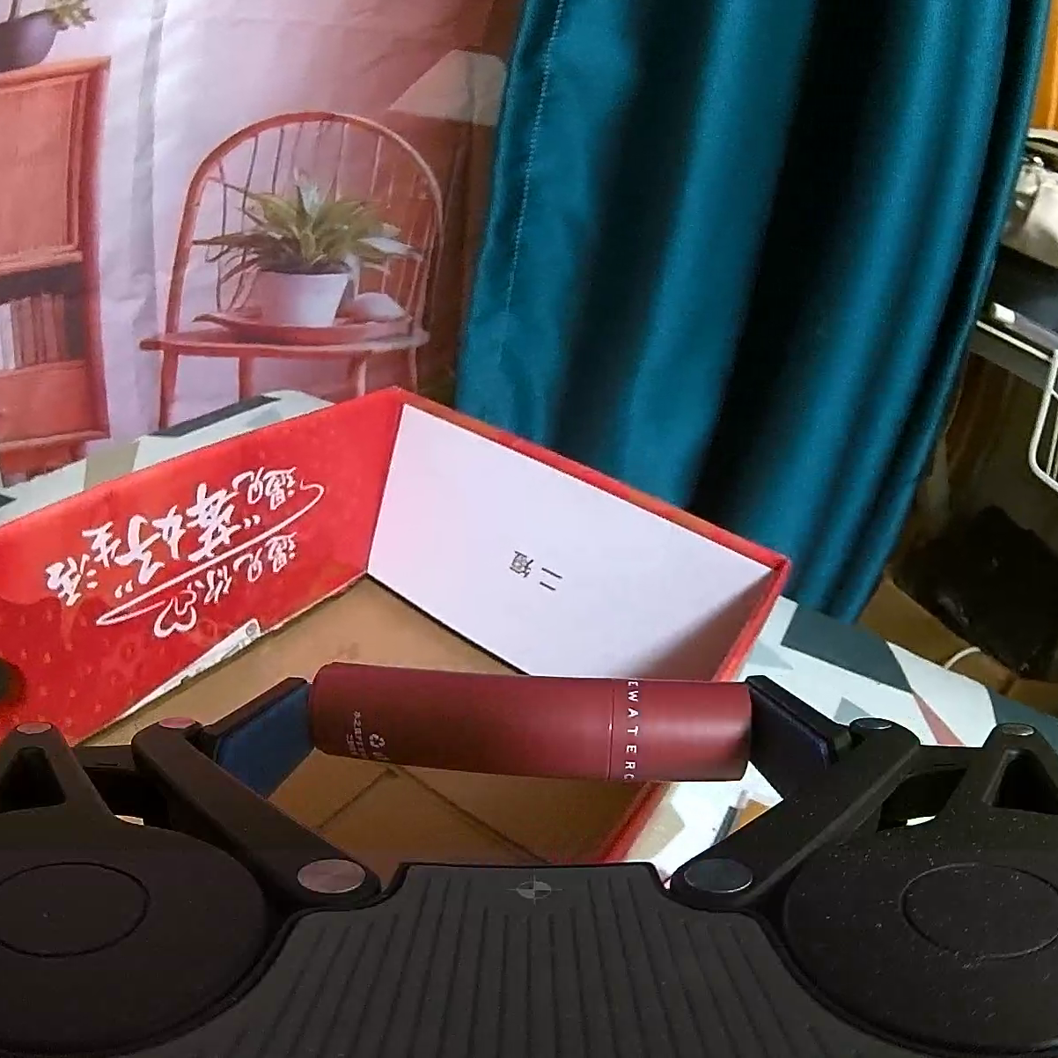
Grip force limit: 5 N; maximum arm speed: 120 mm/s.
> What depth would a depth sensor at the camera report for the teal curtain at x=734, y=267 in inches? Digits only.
17
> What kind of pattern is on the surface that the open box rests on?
A geometric, multicoloured pattern
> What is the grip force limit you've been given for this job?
5 N
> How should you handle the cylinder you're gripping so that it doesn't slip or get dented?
Keep a steady, moderate squeeze on both ends and move it slowly.
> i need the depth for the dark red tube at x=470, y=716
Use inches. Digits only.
5
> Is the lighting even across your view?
No, the left and middle are fairly well lit, while the right side behind the curtain is darker.
